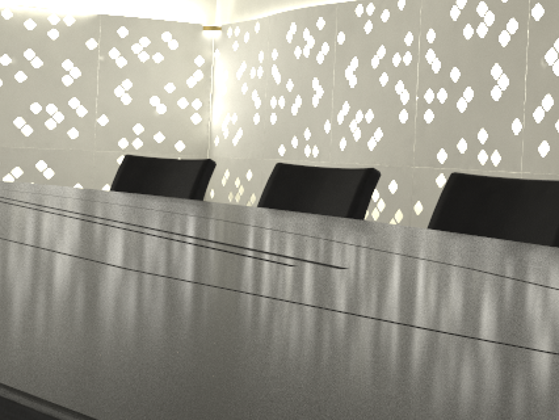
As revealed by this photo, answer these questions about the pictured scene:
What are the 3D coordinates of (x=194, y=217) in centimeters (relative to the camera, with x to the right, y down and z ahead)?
(-15, 1, 207)

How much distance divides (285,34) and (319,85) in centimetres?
38

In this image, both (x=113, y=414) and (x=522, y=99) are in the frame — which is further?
(x=522, y=99)

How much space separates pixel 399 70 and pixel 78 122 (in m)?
1.81

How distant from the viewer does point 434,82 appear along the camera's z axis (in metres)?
4.11

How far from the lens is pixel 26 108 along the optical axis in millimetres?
5334

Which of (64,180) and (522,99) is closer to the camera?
(522,99)

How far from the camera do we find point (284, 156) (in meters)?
5.13

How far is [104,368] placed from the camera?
61 centimetres

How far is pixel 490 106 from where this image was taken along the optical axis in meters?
3.85

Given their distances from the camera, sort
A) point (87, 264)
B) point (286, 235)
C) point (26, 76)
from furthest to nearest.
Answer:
point (26, 76), point (286, 235), point (87, 264)

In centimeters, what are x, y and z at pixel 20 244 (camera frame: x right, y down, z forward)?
(-30, 4, 133)

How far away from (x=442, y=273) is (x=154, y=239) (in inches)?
17.6

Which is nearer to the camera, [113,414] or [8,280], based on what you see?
[113,414]

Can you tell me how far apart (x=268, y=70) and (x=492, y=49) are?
63.2 inches

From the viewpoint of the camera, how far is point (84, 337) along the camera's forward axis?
0.70 meters

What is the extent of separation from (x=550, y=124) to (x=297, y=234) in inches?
78.9

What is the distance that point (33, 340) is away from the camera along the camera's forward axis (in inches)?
27.0

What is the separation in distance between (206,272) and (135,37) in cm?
456

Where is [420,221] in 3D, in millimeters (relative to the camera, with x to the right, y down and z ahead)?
(504, 39, 4181)

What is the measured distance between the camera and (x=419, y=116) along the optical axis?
165 inches

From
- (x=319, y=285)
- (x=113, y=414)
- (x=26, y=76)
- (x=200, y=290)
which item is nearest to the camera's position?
(x=113, y=414)

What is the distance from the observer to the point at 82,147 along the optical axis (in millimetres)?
5475
